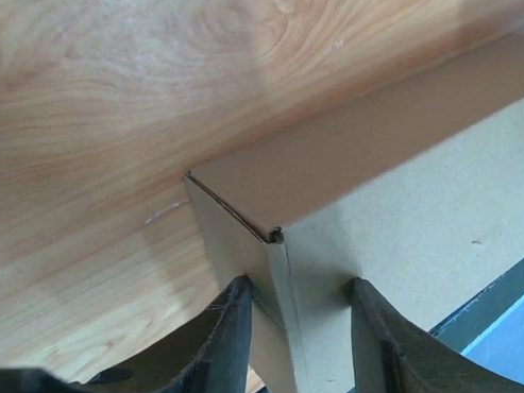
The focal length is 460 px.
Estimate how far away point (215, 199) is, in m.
0.135
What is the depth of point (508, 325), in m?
0.405
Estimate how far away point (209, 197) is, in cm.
13.8
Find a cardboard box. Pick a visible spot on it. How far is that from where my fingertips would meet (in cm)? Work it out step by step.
Where the fingertips would meet: pixel (301, 285), depth ≈ 14.9 cm
Cardboard box: pixel (395, 194), depth ≈ 14.1 cm
Forward = object depth - fingertip depth = 14.1 - 14.9 = -0.8 cm
Right of the fingertips ≈ 2.9 cm
Down from the fingertips ≈ -2.9 cm
Distance = sqrt(forward^2 + right^2 + down^2) = sqrt((-0.8)^2 + 2.9^2 + (-2.9)^2) = 4.2 cm
